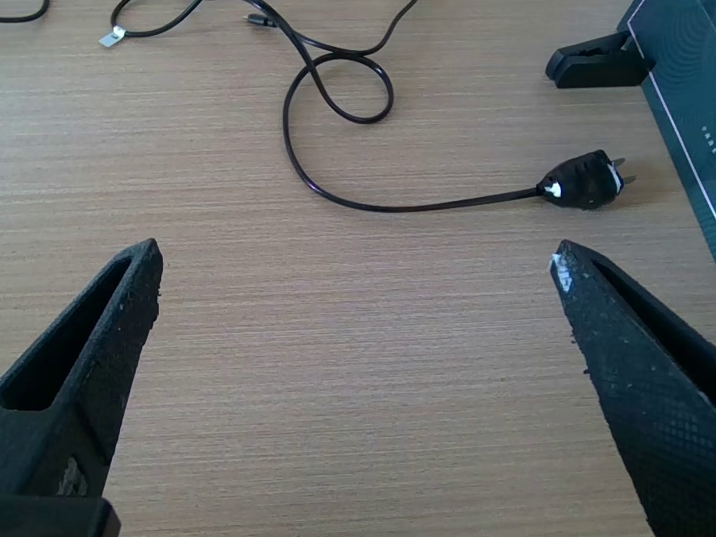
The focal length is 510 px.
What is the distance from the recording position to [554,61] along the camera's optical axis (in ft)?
1.086

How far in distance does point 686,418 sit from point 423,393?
175 mm

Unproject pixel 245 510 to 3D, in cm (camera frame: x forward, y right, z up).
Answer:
(22.1, -5.0, -10.7)

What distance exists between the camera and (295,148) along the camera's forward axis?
1.000 ft

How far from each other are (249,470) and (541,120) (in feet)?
0.870

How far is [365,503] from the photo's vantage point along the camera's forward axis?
22.8cm

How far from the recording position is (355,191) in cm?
29.5

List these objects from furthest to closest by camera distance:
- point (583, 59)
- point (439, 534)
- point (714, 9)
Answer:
point (583, 59) → point (714, 9) → point (439, 534)

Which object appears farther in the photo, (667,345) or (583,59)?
(583,59)

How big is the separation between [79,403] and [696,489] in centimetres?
9.3

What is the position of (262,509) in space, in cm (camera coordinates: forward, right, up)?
(22.2, -4.2, -10.7)

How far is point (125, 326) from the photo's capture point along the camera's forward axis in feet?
0.306

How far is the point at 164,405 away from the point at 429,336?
0.440 feet

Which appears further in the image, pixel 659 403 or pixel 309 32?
pixel 309 32

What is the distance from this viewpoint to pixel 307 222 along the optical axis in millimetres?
284

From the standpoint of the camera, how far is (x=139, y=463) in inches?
8.87

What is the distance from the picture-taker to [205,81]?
12.63 inches

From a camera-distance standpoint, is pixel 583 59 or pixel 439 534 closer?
pixel 439 534

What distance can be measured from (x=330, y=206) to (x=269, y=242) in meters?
0.040

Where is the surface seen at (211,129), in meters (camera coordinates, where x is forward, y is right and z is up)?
(0.305, -0.089, 0.084)

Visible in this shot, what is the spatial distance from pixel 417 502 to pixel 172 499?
0.109 metres

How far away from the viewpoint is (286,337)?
256 mm

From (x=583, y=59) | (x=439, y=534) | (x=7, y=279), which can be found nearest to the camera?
(x=439, y=534)
